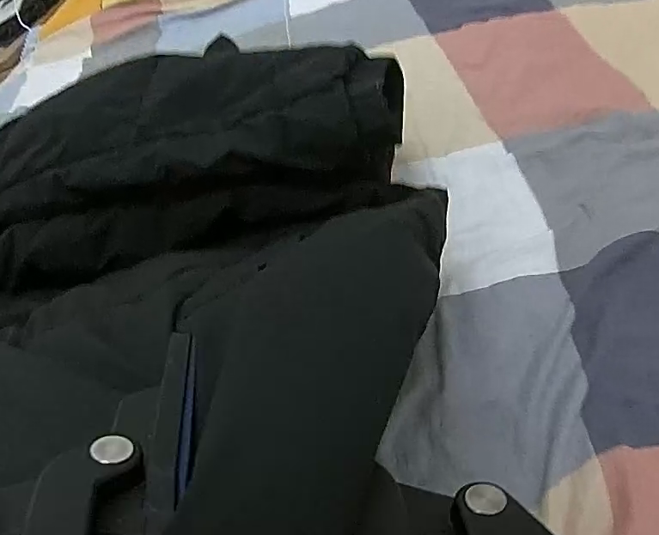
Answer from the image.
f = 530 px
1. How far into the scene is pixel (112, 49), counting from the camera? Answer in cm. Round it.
91 centimetres from the camera.
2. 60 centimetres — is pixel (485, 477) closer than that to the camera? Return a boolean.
true
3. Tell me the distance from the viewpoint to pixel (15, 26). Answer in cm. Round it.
It's roughly 122 centimetres from the lens.
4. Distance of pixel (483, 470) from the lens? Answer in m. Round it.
Depth: 0.29 metres.
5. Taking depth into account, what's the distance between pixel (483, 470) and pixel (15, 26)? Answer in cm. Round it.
Around 159 centimetres, point to point.
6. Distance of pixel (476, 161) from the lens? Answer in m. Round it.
0.46 metres from the camera.
